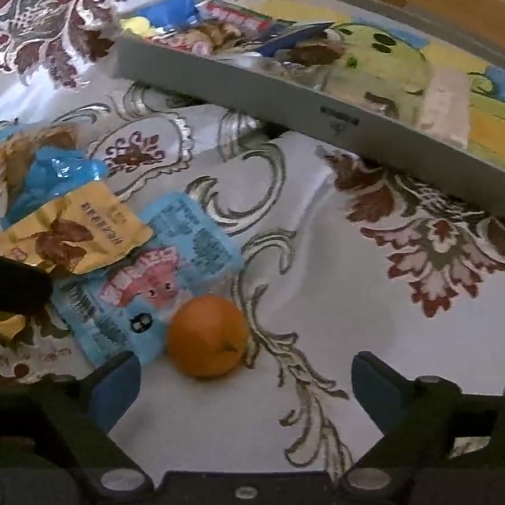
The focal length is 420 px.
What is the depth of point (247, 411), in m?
0.172
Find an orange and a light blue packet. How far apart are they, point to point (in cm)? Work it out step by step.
Orange: pixel (207, 337), depth ≈ 17.7 cm
Light blue packet: pixel (157, 281), depth ≈ 19.5 cm
Gap in the image plane ≈ 3.4 cm
Depth gap = 19.5 − 17.7 = 1.8 cm
Total distance = √(gap in the image plane² + depth gap²) = √(3.4² + 1.8²) = 3.8 cm
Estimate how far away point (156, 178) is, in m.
0.225
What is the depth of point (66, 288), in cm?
18.8
